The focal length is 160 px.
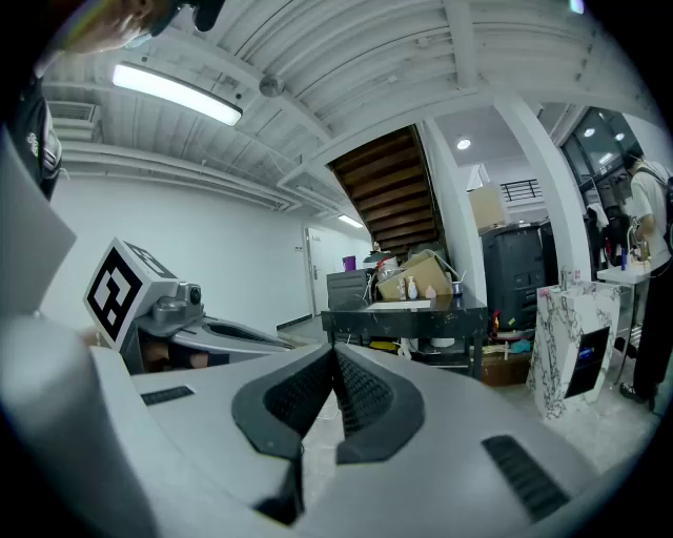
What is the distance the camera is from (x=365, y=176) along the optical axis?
2.22 metres

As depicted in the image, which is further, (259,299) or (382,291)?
(259,299)

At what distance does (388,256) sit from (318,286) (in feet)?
6.03

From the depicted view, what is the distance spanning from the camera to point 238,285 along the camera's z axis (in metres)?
2.22

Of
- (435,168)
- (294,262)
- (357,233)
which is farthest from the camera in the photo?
(357,233)

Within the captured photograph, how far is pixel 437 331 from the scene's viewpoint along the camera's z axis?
2.326 feet

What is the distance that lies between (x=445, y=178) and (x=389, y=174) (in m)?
0.97

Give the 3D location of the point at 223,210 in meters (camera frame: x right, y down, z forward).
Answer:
(-1.801, -0.892, 2.148)

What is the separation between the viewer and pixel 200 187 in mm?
1772

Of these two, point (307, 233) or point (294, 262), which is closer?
point (294, 262)

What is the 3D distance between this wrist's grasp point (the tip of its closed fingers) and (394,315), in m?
0.84

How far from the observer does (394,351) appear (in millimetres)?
1211

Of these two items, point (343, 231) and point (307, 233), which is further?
point (343, 231)

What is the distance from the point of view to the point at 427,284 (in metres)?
1.16

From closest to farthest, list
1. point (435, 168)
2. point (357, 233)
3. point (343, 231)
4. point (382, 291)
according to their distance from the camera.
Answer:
point (382, 291) → point (435, 168) → point (343, 231) → point (357, 233)

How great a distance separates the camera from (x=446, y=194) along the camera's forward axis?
1.67 metres

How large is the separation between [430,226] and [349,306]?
2.54 meters

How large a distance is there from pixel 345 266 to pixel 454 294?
3.809 ft

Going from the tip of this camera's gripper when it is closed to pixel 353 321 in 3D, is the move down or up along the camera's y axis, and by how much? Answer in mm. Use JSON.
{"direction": "down", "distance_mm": 300}

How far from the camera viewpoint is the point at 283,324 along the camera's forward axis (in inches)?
107.97

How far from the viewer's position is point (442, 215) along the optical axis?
8.629 ft

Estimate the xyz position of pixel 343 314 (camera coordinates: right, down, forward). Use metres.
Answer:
(0.048, 0.324, 1.035)

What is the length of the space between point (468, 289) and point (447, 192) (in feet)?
3.72

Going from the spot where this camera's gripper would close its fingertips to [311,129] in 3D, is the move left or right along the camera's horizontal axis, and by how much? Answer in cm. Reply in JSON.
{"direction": "left", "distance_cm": 27.4}

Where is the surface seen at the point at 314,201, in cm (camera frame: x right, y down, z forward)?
(-42.8, -131.7, 305.0)

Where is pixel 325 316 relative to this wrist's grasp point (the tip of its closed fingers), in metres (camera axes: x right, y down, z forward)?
(-0.071, 0.314, 1.013)

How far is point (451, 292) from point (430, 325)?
0.54 meters
